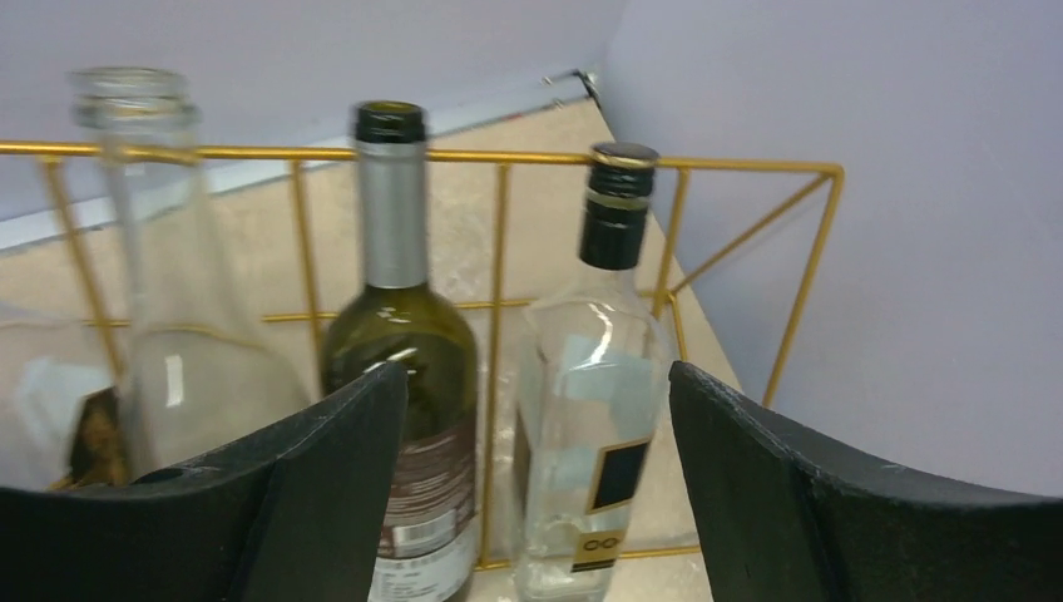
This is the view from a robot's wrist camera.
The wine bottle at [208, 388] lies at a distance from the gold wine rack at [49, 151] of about 0.10 metres.
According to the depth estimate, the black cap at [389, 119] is 0.19 metres from the camera.
